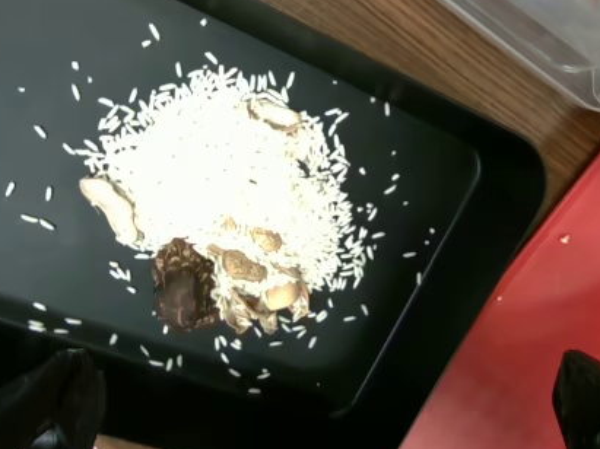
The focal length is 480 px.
Input: Report fingertip-to-black tray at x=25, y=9 range. [cm] Number only.
Output: 18.4
